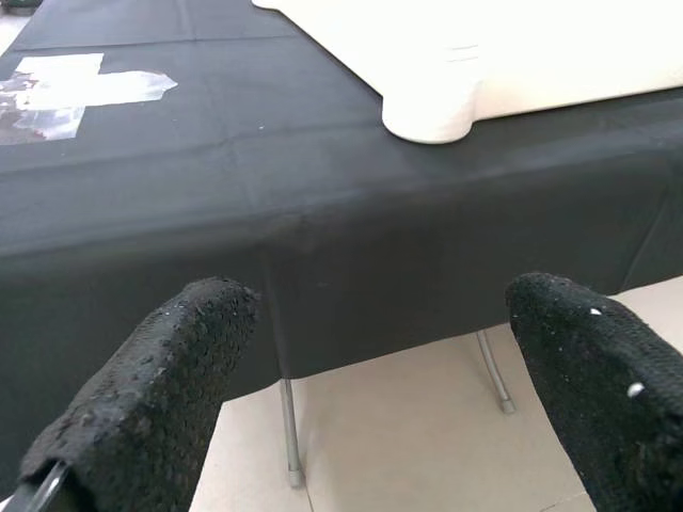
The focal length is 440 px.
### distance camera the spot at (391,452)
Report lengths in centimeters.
84.3 centimeters.

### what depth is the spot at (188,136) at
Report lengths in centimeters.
Around 25.0 centimeters.

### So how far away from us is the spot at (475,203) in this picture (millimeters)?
Its depth is about 229 millimeters.

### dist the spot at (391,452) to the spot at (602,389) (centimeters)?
Roughly 85.9 centimeters.

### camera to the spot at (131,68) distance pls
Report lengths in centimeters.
The camera is 32.1 centimeters from the spot at (131,68).

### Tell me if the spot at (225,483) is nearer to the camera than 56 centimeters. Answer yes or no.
no

